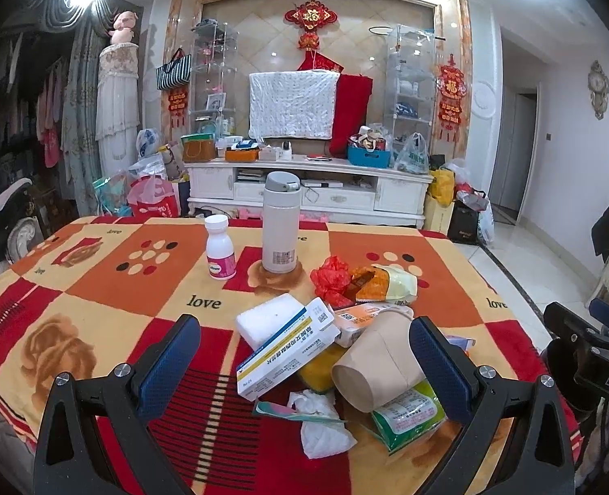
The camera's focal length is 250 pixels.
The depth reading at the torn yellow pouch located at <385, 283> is 32.8 centimetres.
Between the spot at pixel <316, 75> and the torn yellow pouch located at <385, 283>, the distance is 203.8 centimetres.
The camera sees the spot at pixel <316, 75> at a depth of 173.1 centimetres.
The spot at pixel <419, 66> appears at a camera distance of 142.1 centimetres.
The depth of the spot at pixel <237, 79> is 183.2 centimetres.
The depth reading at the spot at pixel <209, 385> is 23.7 centimetres.
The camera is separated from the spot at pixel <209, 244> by 40.0 centimetres.
